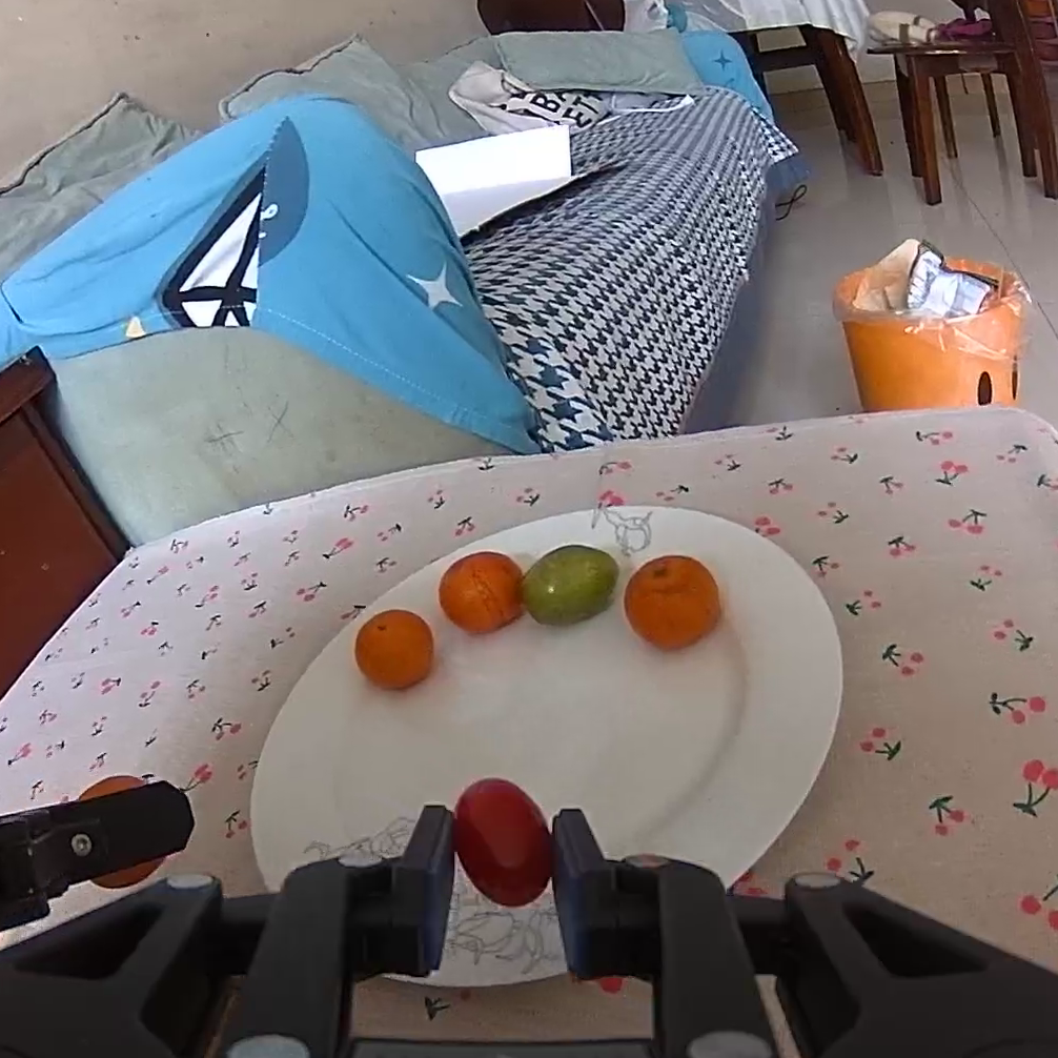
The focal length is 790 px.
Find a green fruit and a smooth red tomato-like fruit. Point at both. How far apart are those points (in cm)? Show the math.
Green fruit: at (569, 583), depth ≈ 27.8 cm
Smooth red tomato-like fruit: at (505, 848), depth ≈ 13.3 cm
Difference in the image plane ≈ 6.2 cm
Depth difference = 27.8 − 13.3 = 14.5 cm
Distance = √(difference in the image plane² + depth difference²) = √(6.2² + 14.5²) = 15.8 cm
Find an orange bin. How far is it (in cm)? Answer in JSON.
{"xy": [908, 359], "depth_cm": 60.2}
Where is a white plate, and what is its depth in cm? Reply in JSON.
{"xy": [692, 753], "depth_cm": 22.4}
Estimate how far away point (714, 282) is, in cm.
89.0
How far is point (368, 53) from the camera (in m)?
1.145
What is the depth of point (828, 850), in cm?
18.9
